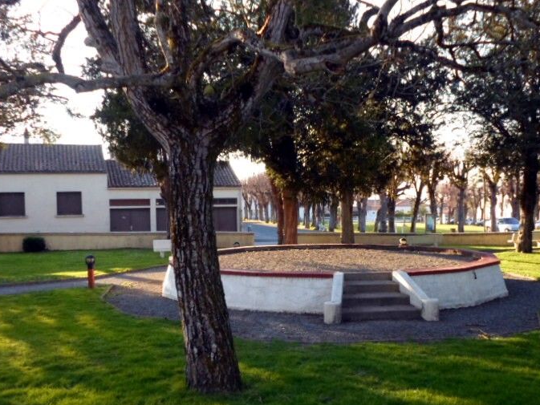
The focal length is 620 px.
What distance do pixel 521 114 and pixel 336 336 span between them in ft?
22.1

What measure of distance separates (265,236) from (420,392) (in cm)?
4024

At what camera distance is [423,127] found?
19.4 metres

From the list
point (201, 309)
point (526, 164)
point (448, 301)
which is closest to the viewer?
point (201, 309)

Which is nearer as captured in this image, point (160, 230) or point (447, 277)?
point (447, 277)

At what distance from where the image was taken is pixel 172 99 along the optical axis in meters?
5.53

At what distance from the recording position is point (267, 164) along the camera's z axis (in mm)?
19911

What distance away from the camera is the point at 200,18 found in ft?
25.2

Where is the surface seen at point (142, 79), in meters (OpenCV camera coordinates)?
(-1.04, -1.00, 5.19)

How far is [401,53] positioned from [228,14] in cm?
222

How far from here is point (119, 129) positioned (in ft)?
69.3

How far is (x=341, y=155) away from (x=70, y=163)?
23.3 metres

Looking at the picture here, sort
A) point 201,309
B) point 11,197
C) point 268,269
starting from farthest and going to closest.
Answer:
point 11,197
point 268,269
point 201,309

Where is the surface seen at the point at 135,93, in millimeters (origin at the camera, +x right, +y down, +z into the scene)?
(-1167, -944, 5493)

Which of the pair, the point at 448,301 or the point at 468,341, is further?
the point at 448,301

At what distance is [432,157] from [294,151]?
5.56m

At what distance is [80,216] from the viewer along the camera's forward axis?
36437 mm

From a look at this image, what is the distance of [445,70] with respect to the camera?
407 inches

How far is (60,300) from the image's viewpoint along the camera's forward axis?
11.9 metres

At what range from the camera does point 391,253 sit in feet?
47.9

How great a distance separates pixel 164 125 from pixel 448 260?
9.23 meters

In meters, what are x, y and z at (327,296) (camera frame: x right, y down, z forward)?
(0.93, 1.51, 9.85)

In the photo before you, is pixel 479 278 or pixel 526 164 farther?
pixel 526 164
